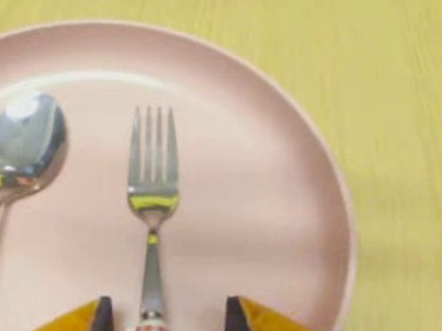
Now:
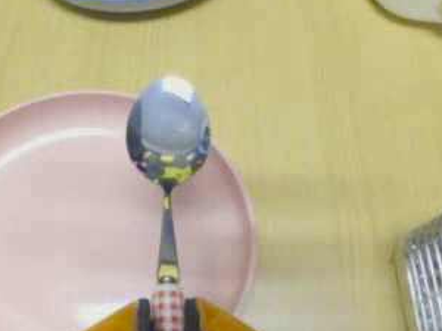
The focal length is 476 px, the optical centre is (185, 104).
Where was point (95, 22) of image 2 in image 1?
out of view
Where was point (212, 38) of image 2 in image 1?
[283, 1]
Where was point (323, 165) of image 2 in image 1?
[423, 166]
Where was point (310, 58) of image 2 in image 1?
[402, 38]
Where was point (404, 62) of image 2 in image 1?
out of view
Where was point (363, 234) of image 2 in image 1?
out of view
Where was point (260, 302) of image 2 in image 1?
out of view
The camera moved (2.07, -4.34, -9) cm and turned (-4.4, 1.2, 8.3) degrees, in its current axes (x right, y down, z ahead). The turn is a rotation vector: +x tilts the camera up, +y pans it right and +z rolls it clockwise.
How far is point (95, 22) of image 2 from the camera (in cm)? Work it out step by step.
In image 1: out of view, so can't triangulate
Depth ≈ 37.7 cm
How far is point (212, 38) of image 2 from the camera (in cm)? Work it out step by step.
In image 1: (283, 1)
Lens distortion: too large to triangulate
Depth ≈ 36.4 cm
